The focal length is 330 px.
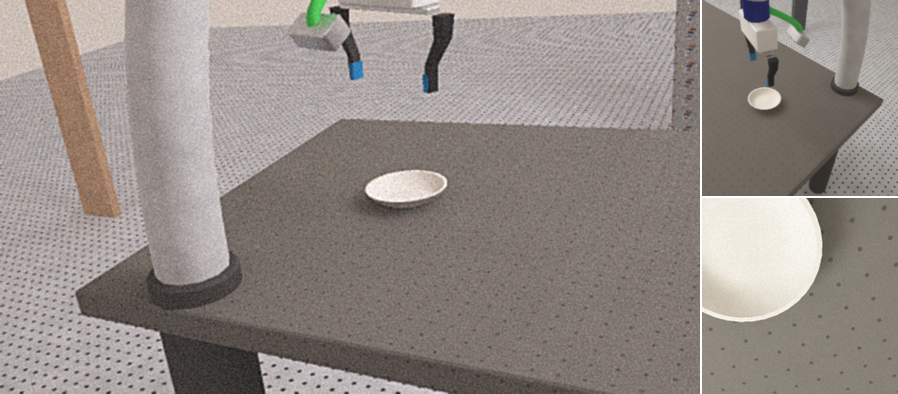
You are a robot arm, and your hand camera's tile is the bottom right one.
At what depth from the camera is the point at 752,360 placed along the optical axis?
250 millimetres

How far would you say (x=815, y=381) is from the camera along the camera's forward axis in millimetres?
265

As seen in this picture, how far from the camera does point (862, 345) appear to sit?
0.821ft

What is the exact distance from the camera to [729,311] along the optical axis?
0.691 ft
